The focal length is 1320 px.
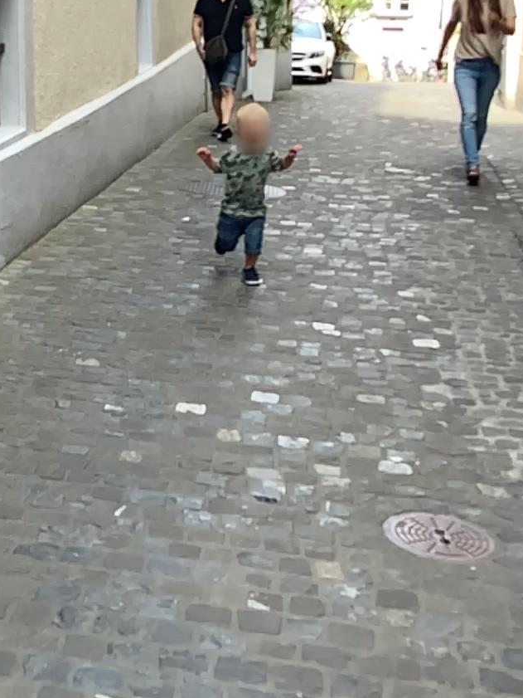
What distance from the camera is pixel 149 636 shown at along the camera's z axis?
2.89 metres

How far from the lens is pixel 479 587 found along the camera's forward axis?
3.30m

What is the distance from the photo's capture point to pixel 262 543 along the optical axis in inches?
134

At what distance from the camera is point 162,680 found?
2724 mm

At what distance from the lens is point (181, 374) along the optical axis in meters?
4.71

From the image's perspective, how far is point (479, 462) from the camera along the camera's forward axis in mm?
4125

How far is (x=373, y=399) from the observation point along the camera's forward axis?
461 cm

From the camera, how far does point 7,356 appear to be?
186 inches

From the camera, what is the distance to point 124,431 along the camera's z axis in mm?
4109
